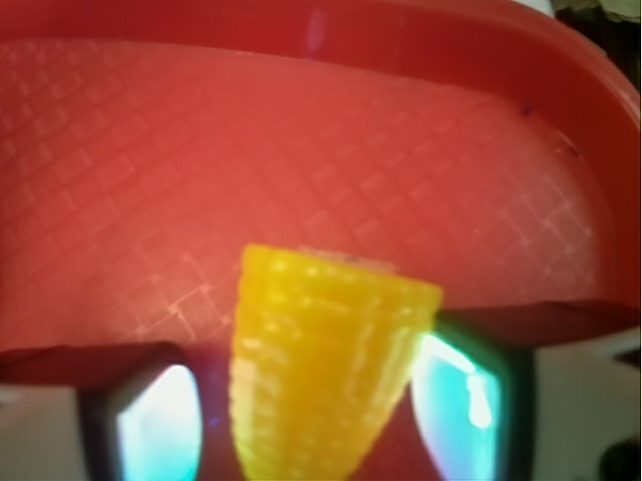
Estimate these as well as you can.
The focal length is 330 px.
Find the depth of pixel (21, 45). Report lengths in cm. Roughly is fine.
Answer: 9 cm
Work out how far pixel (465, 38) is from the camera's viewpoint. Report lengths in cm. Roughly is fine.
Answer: 8 cm
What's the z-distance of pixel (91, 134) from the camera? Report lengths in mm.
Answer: 81 mm
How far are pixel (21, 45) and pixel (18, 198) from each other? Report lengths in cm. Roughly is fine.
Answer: 5 cm
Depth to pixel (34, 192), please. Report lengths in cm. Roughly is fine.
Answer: 8 cm
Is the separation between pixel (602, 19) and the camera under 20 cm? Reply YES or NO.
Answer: YES
